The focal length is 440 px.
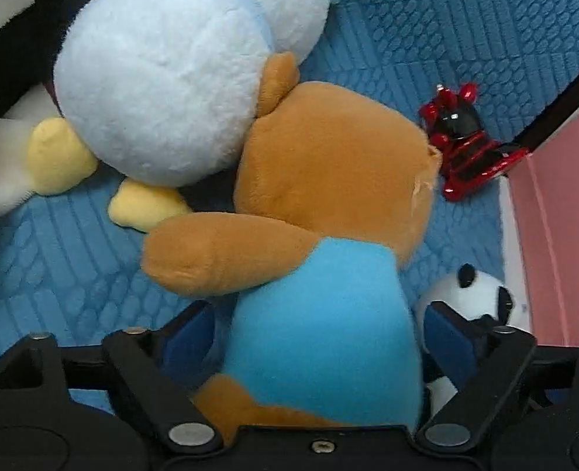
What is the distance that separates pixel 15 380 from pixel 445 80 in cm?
39.4

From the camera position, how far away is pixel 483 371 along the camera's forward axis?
0.266ft

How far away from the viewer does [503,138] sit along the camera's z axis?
1.302ft

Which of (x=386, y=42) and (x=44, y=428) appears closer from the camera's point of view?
(x=44, y=428)

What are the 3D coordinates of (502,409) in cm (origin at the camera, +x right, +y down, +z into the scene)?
(3.7, 3.1, 6.7)

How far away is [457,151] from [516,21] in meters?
0.132

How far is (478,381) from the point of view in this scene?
77 millimetres

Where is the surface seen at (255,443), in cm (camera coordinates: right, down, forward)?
(-0.6, 3.3, 6.4)

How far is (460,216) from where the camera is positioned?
31.3 centimetres

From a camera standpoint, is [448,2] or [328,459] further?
[448,2]

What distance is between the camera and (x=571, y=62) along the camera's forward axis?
31.7 cm

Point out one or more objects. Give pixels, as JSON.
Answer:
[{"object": "panda", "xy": [476, 296]}, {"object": "brown teddy bear", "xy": [324, 196]}]

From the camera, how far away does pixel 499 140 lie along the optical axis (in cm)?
39.9

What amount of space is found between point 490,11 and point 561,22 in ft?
0.220

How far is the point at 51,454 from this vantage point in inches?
2.09

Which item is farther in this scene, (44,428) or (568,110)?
(568,110)

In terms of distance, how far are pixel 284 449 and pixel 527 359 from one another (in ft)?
0.185

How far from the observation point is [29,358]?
0.087 m
